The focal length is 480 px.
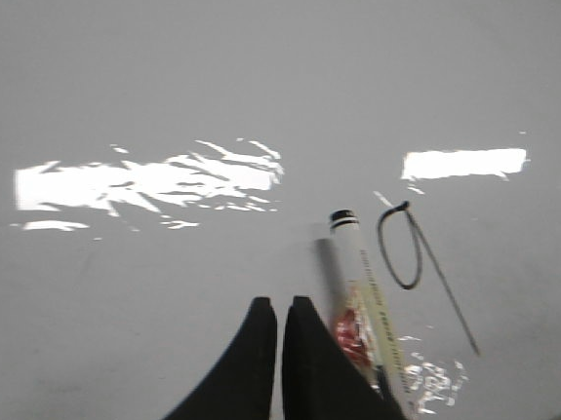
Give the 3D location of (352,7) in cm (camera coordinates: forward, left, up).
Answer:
(39.1, -5.9, 16.6)

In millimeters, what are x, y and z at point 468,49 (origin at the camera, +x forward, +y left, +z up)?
(447, -176, 150)

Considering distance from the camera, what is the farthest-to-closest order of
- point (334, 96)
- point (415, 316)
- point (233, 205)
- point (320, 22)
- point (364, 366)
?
point (320, 22)
point (334, 96)
point (415, 316)
point (233, 205)
point (364, 366)

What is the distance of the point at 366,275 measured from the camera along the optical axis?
0.818 feet

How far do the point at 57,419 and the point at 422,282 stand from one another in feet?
0.687

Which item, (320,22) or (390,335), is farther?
(320,22)

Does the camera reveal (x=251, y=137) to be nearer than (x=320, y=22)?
Yes

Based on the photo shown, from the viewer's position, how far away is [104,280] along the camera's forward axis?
0.721ft

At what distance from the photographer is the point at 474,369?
0.289m

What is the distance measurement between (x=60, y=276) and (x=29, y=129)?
74 mm

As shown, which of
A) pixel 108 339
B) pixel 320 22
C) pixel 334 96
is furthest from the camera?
pixel 320 22

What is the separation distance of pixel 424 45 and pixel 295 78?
156 mm

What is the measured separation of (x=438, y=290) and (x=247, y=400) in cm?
25.4

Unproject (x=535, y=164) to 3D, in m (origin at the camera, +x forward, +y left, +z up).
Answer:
(0.413, -0.218, 0.039)

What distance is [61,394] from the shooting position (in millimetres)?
196

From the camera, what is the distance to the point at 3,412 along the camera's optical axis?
0.610ft

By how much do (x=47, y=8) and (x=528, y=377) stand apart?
0.356 metres

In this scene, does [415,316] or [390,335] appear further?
[415,316]

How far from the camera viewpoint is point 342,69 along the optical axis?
352 mm

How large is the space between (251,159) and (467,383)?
0.592 feet

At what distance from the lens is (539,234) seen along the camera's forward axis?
1.226ft

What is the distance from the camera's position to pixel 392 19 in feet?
1.347

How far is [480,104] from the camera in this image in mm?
416
